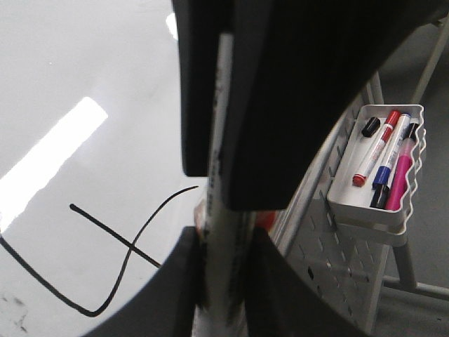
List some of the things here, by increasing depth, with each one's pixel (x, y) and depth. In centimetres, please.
- pink marker: [398, 188], 42.2 cm
- black marker cap: [380, 196], 43.1 cm
- white metal tray: [349, 203], 44.6 cm
- blue marker: [388, 161], 46.4 cm
- red marker: [367, 163], 47.8 cm
- black marker cap: [410, 132], 49.1 cm
- black marker cap: [373, 123], 52.6 cm

